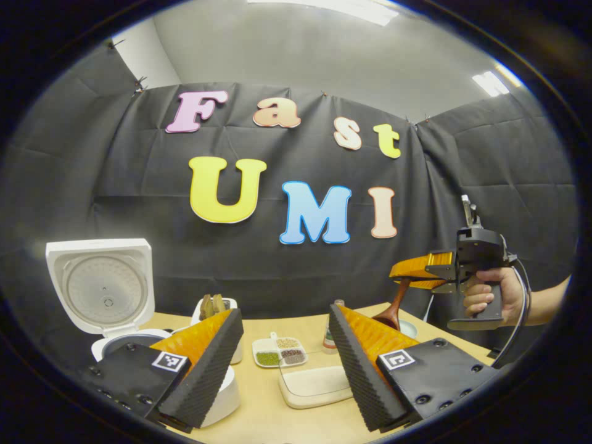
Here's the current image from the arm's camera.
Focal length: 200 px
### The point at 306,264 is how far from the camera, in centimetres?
92.0 centimetres.

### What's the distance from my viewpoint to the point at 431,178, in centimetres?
97.3 centimetres.

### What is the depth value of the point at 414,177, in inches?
40.8 inches.

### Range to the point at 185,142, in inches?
30.4 inches.

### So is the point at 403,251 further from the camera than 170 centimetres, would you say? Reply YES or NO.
NO.

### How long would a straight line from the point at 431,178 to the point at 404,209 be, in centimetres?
29.8 centimetres.

